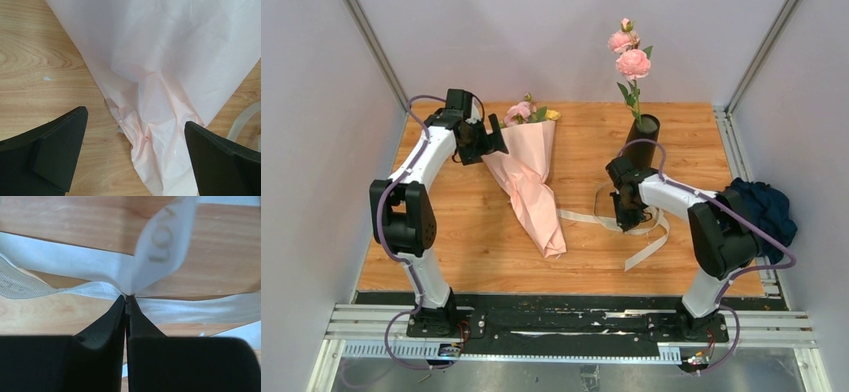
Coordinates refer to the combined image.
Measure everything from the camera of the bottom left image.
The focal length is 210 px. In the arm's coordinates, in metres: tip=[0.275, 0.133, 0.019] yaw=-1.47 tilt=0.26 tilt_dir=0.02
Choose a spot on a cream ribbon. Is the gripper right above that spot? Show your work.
Cream ribbon: pixel (52, 256)
Spot straight below the gripper: (127, 297)
Gap right in the picture ≈ -0.045 m
Gap up in the picture ≈ 0.036 m
Picture right, in the arm's axes = (cos(yaw), sin(yaw)) = (cos(-1.47), sin(-1.47)) = (0.101, -0.995)
Picture up, in the arm's axes = (-sin(yaw), cos(yaw)) = (0.995, 0.101)
Move = gap right * picture right + gap up * picture up = -0.045 * (0.101, -0.995) + 0.036 * (0.995, 0.101) = (0.031, 0.048) m
New position = tip + move = (0.275, 0.133) + (0.031, 0.048) = (0.306, 0.181) m
Length of the move = sqrt(0.031^2 + 0.048^2) = 0.057 m
Lined up (within 0.02 m)? 0.057 >= 0.02, so no
